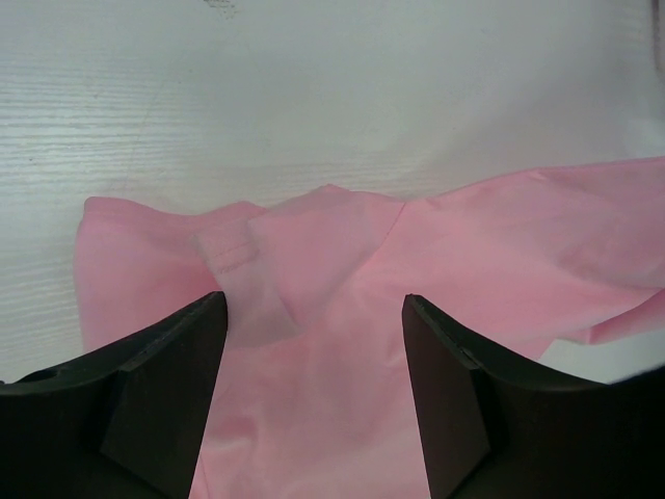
The spot at x=363, y=147 sits 278 mm from the camera.
The spot at x=470, y=280 sits 281 mm from the camera.
The spot at x=282, y=23 sits 255 mm from the camera.
The spot at x=160, y=312 sits 226 mm from the camera.
